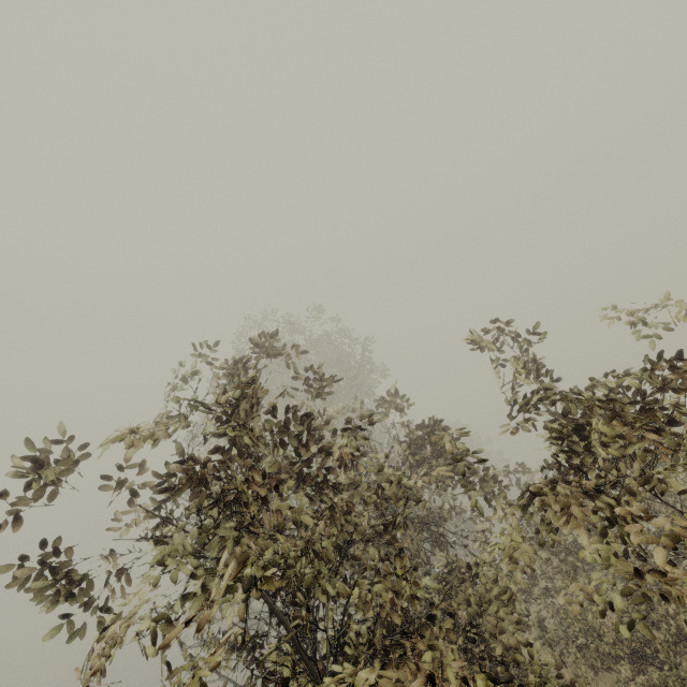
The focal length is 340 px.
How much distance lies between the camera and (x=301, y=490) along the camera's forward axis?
361 cm

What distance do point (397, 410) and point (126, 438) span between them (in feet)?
16.1

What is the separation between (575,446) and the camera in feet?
10.7

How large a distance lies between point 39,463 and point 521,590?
388 inches

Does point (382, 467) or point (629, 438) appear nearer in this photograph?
point (629, 438)

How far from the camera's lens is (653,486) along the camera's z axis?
9.10 feet

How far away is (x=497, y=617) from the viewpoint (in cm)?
474

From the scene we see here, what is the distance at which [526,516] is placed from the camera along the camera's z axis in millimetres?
3697

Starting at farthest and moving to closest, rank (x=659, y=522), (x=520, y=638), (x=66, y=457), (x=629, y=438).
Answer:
(x=520, y=638) → (x=66, y=457) → (x=629, y=438) → (x=659, y=522)

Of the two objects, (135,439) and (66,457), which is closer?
(135,439)

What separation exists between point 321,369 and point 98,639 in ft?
10.8

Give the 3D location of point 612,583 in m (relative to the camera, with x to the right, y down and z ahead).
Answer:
(2.35, 2.09, 3.00)

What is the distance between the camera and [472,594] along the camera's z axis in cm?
521

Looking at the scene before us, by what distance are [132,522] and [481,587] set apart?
15.7ft

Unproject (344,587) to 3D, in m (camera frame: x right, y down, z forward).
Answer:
(0.00, 2.15, 3.03)

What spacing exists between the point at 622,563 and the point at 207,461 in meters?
3.66

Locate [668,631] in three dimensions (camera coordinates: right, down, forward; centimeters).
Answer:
(554, 492, 586)

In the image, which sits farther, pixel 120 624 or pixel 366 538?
pixel 366 538

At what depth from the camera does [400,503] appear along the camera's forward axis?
3404 mm

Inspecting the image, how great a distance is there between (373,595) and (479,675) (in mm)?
1326

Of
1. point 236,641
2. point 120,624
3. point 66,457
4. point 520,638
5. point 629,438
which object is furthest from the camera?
point 520,638

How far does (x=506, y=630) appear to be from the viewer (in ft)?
14.9
